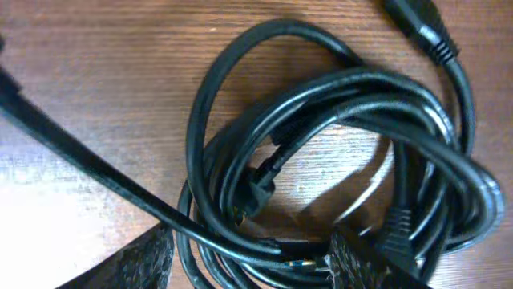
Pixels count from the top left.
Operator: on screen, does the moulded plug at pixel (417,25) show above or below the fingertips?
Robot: above
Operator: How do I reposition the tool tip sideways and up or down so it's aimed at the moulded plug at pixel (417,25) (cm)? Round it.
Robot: right: 7; up: 7
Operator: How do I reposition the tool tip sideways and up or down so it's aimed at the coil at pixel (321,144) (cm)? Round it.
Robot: right: 3; up: 2
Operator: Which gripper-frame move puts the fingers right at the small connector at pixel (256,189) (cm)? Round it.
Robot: right: 0; up: 1; forward: 2
